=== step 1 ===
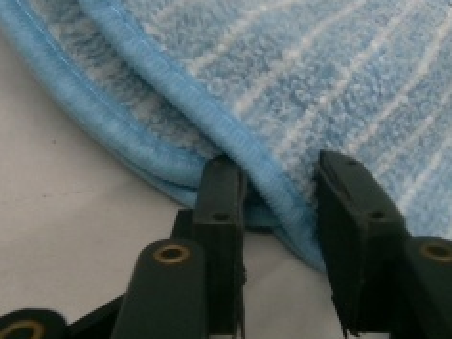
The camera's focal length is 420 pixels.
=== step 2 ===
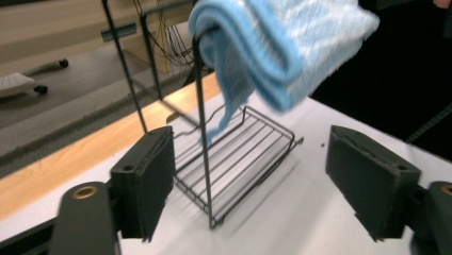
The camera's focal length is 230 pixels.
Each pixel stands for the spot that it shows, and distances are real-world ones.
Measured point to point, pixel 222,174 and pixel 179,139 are 11.0 cm apart.
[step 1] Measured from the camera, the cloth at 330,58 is 12.0 cm away.
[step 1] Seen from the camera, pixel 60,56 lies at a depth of 8.7 cm.
